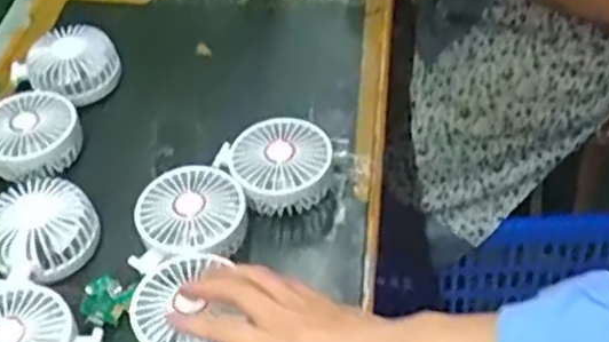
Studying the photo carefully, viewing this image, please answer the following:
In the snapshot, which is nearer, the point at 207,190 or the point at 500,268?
the point at 207,190

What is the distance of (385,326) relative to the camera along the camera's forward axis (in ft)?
1.644

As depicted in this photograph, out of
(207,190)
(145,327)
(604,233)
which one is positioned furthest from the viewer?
(604,233)

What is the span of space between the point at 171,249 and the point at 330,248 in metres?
0.130

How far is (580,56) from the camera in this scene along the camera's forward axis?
865mm

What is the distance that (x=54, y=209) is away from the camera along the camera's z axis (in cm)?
62.3

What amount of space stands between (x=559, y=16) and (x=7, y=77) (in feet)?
1.860

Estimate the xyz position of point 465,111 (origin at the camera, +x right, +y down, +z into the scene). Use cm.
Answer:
(18.8, -7.0, 90.9)

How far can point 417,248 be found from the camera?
103.8 centimetres

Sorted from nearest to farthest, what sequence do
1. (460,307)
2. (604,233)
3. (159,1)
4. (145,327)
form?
(145,327) → (159,1) → (604,233) → (460,307)

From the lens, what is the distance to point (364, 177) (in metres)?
0.663

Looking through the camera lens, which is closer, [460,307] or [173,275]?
[173,275]

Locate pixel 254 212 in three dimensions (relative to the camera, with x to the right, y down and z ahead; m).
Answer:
(-0.042, 0.035, 0.654)

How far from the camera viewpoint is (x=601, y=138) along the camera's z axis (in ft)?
3.288

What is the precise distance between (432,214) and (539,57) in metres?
0.249

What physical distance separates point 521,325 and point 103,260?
13.27 inches

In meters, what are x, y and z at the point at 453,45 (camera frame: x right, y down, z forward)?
(0.175, -0.148, 0.911)

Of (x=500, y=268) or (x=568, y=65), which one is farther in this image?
(x=500, y=268)

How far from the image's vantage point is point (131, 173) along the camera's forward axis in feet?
2.286

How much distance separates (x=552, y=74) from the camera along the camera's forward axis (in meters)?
0.875

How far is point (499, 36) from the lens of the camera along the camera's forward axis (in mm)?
864

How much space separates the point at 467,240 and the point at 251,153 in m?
0.456

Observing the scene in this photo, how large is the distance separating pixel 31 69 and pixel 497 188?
0.573 meters
